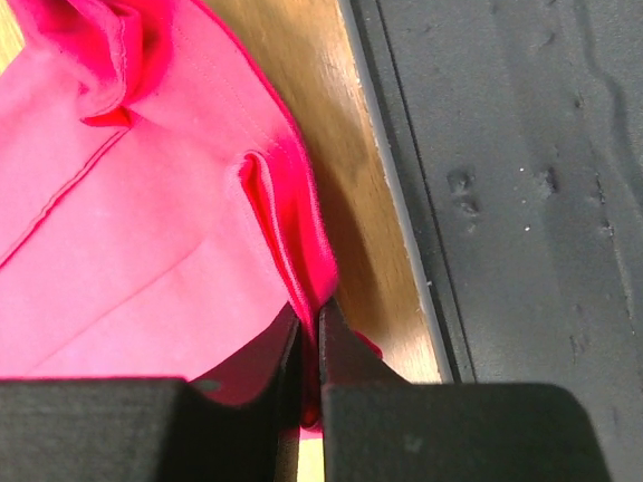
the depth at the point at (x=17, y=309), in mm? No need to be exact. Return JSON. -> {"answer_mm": 311}
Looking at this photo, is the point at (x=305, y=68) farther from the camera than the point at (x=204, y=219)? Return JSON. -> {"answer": false}
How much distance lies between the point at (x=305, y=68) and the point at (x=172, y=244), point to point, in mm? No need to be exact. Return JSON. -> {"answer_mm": 117}
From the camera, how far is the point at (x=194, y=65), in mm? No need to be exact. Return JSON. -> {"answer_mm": 182}
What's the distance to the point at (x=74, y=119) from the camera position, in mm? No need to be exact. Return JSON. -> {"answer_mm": 256}
